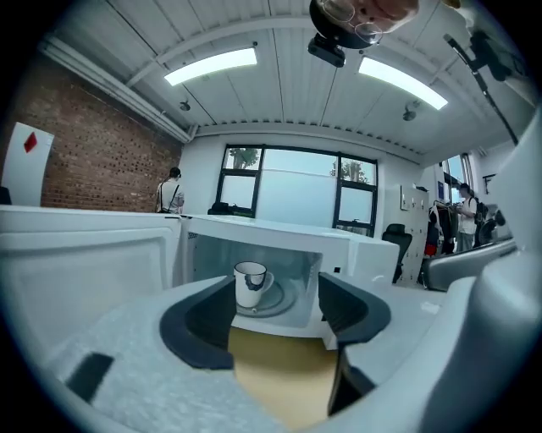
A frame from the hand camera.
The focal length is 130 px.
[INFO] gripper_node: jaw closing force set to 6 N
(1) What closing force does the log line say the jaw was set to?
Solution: The log line says the jaw closing force was set to 6 N.
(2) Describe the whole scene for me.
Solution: A gripper is reaching toward a white cup with a dark rim that sits inside an open white microwave. Behind it is a bright room with a brick wall, windows and long ceiling lights. A few people are in the background, and clothes hang on the right.
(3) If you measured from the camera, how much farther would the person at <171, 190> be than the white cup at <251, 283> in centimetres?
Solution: 135 centimetres.
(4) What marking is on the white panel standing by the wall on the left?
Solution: It has a red diamond shape on it.
